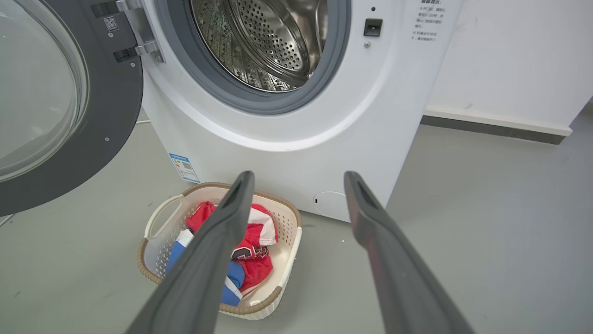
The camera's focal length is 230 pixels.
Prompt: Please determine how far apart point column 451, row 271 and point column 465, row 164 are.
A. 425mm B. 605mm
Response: A

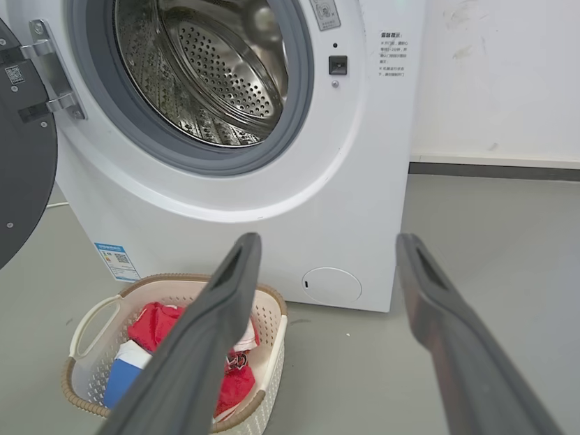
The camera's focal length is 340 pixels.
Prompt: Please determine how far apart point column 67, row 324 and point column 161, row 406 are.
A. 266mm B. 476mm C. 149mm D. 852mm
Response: D

